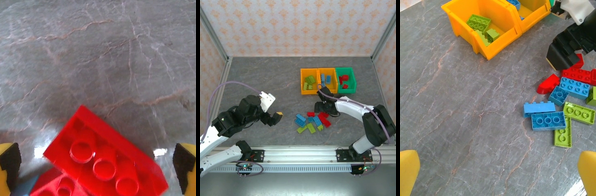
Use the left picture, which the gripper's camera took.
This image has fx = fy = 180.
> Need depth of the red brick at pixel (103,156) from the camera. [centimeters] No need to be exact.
10
